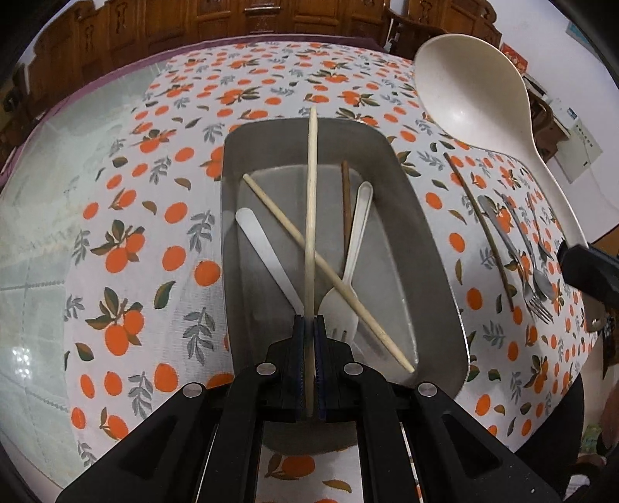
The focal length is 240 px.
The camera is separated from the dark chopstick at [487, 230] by 21.0 cm.
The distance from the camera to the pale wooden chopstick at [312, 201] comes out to 14.3 cm.
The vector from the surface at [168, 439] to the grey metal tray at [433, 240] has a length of 15.8 cm.
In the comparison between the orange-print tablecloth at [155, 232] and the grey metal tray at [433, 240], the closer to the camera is the grey metal tray.
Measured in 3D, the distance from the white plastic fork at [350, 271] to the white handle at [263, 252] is 6.3 cm.
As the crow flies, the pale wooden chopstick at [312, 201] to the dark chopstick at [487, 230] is 20.9 cm.
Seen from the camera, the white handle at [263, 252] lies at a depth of 16.6 cm.
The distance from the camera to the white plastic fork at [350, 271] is 16.8 cm.
